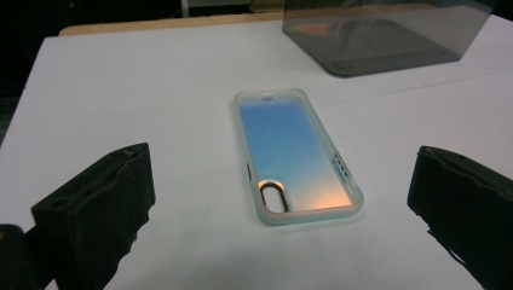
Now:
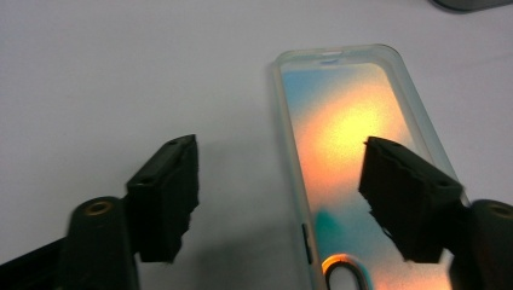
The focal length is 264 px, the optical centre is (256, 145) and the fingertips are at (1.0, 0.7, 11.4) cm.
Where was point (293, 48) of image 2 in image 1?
[244, 90]
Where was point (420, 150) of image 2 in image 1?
[318, 137]
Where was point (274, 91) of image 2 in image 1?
[234, 113]
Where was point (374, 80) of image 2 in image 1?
[293, 107]
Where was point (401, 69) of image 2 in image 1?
[307, 101]
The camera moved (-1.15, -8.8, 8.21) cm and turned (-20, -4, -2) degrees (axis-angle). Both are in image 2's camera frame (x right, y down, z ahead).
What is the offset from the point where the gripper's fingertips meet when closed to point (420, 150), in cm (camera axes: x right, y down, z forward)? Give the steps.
Match in image 1: (318, 137)
Lens distortion: small
Corrected for the turn = (318, 137) rotated by (20, 4, 2) degrees = (345, 41)
Shift in y = 41 − 150 = -109 px
Pixels from centre = 41 − 145 = -104 px
Depth = (focal length × move down − pixels from centre × move ahead) ÷ shift = (264 × (-8.8) − (-104) × 8.21) ÷ (-109) = (-2323.2 − (-853.84)) ÷ (-109) = -1469.36 ÷ (-109) = 13.5 cm
Right of the camera = (x − centre x) × depth ÷ focal length = (420 − 256) × 13.5 ÷ 264 = 8.4 cm
Down from the camera = (y − centre y) × depth ÷ focal length = (150 − 145) × 13.5 ÷ 264 = 0.3 cm
From the fingertips = (right, down, depth) − fingertips = (8.4, 0.3, 13.5) − (1.0, 0.7, 11.4) = (7.4, -0.4, 2.1) cm
Would the fingertips close on that exact spot? no
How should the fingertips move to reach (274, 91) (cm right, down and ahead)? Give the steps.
Match in image 1: (234, 113)
Lens distortion: small
Corrected for the turn = (234, 113) rotated by (20, 4, 2) degrees = (254, 11)
Shift in y = 11 − 91 = -80 px
Pixels from centre = 11 − 145 = -134 px
Depth = (focal length × move down − pixels from centre × move ahead) ÷ shift = (264 × (-8.8) − (-134) × 8.21) ÷ (-80) = (-2323.2 − (-1100.14)) ÷ (-80) = -1223.06 ÷ (-80) = 15.3 cm
Right of the camera = (x − centre x) × depth ÷ focal length = (274 − 256) × 15.3 ÷ 264 = 1.0 cm
Down from the camera = (y − centre y) × depth ÷ focal length = (91 − 145) × 15.3 ÷ 264 = -3.1 cm
From the fingertips = (right, down, depth) − fingertips = (1.0, -3.1, 15.3) − (1.0, 0.7, 11.4) = (0.0, -3.8, 3.9) cm
Would the fingertips close on that exact spot? no
